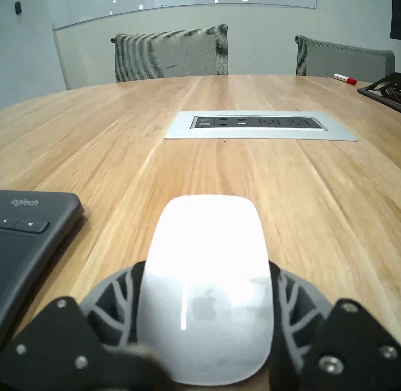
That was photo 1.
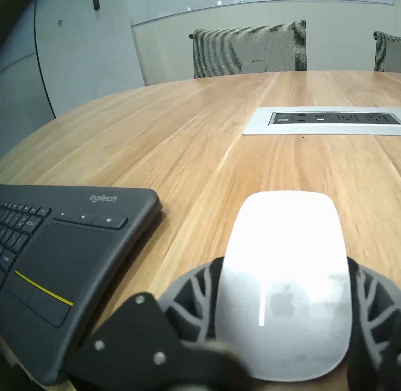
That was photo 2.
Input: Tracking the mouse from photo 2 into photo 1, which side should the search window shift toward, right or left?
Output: left
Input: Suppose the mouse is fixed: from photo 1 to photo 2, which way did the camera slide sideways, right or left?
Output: left
